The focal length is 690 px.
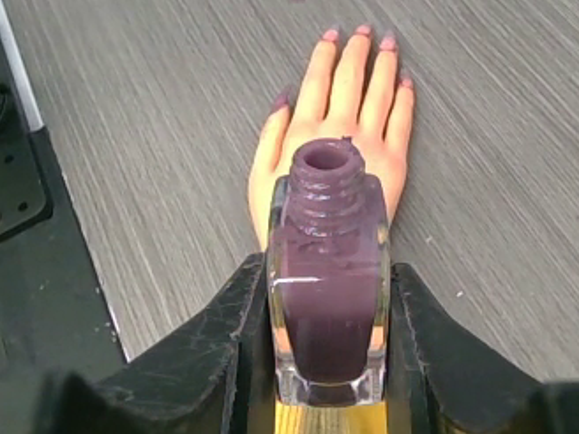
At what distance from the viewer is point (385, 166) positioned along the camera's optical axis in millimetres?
367

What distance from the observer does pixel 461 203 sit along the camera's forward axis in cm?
37.3

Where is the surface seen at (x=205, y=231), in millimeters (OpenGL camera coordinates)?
(-48, -8, -406)

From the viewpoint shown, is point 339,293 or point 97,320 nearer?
point 339,293

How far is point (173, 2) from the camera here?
0.493 metres

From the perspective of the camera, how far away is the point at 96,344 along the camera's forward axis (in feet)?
1.283

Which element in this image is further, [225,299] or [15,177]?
[15,177]

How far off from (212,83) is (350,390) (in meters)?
0.353

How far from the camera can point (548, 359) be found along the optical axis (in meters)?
0.328

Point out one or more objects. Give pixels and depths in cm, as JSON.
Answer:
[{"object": "nails", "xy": [364, 29], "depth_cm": 43.0}, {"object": "open dark-purple polish bottle", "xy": [325, 194], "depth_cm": 11.2}]

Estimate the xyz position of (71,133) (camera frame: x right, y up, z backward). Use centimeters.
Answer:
(-14.2, 5.5, -46.3)

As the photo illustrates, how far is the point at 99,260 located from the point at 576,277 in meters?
0.267

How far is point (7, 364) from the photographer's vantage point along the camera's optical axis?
39.9cm

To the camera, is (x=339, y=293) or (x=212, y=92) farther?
(x=212, y=92)

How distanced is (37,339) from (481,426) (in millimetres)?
385

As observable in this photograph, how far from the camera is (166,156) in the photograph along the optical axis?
17.19 inches

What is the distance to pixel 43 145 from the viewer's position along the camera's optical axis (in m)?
0.465

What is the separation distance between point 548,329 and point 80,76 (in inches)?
13.57
